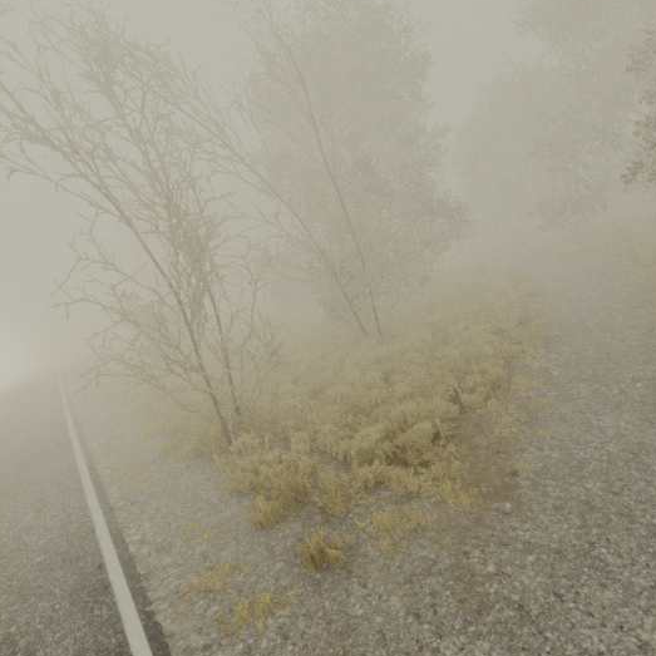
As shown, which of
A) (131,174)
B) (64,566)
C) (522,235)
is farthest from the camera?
(131,174)

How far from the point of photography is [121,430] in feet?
39.4

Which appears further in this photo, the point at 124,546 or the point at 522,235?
the point at 522,235

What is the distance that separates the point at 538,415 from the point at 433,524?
3.46 m

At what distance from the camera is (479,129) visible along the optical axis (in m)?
30.0

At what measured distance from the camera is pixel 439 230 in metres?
19.5

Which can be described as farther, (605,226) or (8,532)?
(605,226)

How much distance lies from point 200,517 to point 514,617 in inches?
192

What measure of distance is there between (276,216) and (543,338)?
27.9 ft

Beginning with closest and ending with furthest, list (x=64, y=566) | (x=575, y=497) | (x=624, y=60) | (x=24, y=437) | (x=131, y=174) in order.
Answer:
1. (x=575, y=497)
2. (x=64, y=566)
3. (x=24, y=437)
4. (x=624, y=60)
5. (x=131, y=174)

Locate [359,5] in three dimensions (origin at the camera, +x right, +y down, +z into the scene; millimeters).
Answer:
(1288, -13043, 16770)

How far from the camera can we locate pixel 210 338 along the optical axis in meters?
21.7

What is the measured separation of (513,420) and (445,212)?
14278mm

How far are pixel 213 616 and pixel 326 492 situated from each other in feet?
6.68

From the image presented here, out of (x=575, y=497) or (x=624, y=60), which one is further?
(x=624, y=60)

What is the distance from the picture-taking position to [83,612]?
5.00 m

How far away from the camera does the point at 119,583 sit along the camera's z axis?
539 centimetres

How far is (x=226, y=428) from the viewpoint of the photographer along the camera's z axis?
8996 mm

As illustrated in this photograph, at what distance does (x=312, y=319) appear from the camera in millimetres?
20428

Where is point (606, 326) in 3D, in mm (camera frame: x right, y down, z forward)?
(7445, -19, 10663)

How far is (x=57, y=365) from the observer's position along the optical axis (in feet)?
93.9
